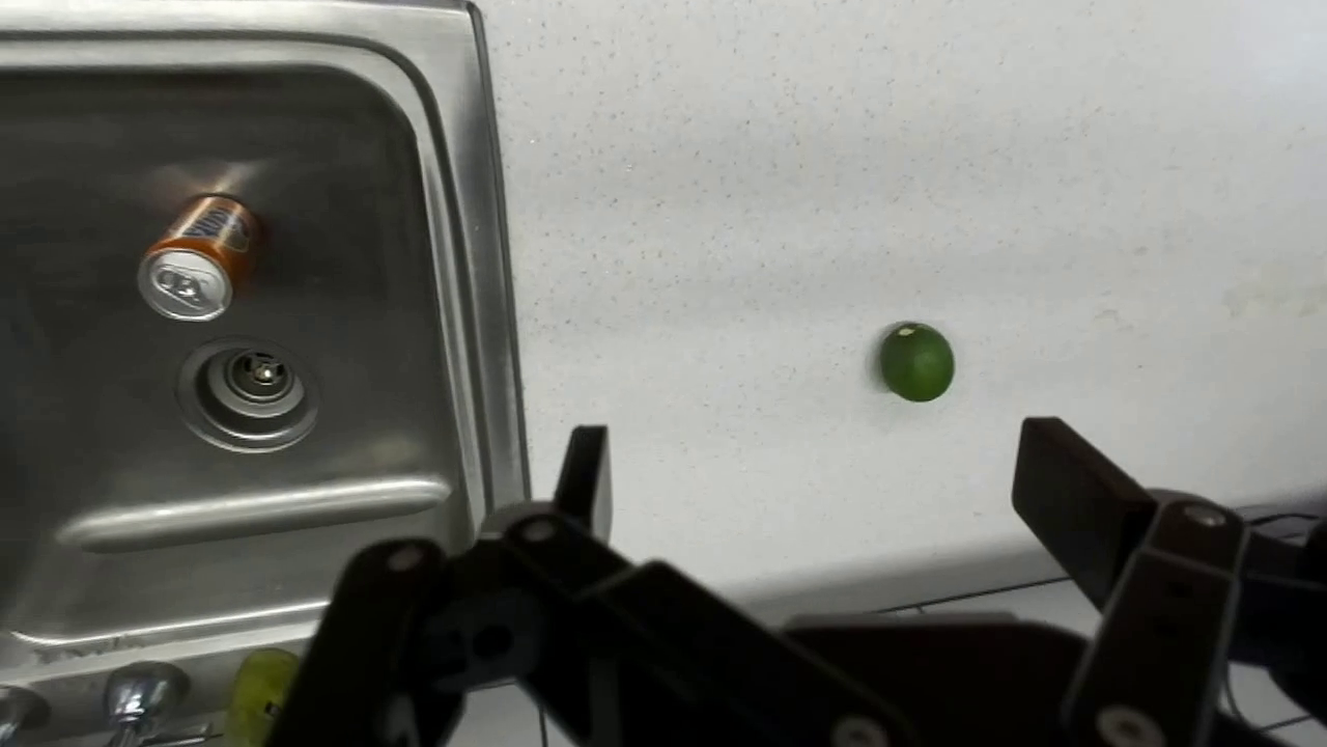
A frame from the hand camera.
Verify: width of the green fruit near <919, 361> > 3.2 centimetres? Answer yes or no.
yes
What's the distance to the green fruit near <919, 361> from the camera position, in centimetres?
Its depth is about 59.4 centimetres.
